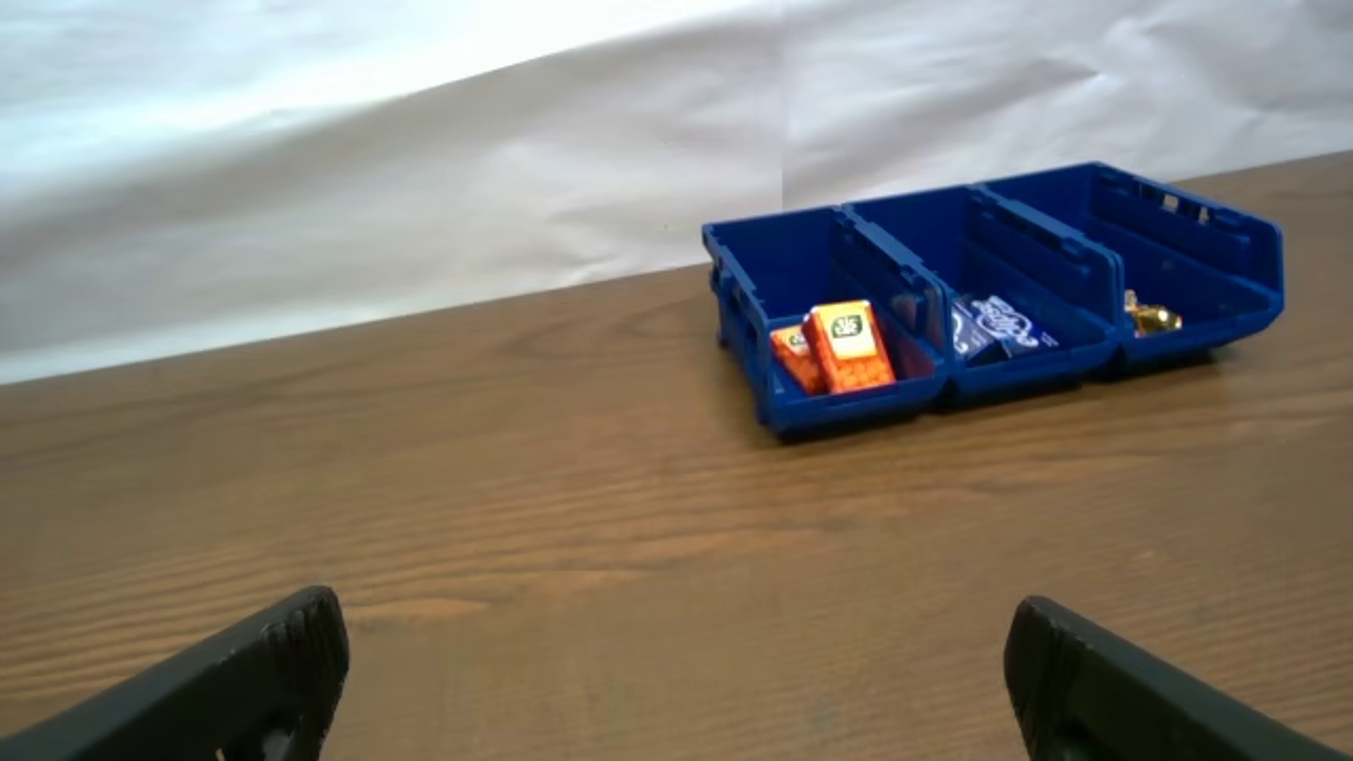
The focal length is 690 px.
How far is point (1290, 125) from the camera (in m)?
0.660
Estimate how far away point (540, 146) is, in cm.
55.3
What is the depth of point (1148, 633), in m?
0.267
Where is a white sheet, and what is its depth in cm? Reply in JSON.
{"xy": [299, 165], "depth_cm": 53.4}
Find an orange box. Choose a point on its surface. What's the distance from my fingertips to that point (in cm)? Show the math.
Where the fingertips would meet: at (664, 636), depth ~ 9.6 cm
Orange box: at (842, 335), depth ~ 39.4 cm
Ahead = object depth - fingertip depth = 39.4 - 9.6 = 29.8 cm
Right of the fingertips ~ 10.3 cm
Down from the fingertips ~ -6.3 cm
Distance = sqrt(ahead**2 + right**2 + down**2) = sqrt(29.8**2 + 10.3**2 + (-6.3)**2) = 32.2 cm
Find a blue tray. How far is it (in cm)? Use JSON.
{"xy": [1049, 239], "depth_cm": 40.9}
